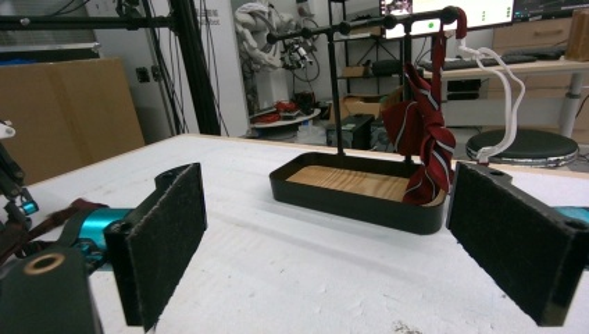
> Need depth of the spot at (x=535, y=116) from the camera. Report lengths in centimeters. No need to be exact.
157 cm.
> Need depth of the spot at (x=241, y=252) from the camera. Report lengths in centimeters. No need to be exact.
28 cm.
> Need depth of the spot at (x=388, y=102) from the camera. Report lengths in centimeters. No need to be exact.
254 cm.
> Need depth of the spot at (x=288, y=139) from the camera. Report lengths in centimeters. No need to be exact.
277 cm.
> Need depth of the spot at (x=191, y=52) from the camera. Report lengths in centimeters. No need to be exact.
142 cm.
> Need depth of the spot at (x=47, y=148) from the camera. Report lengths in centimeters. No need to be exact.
161 cm.
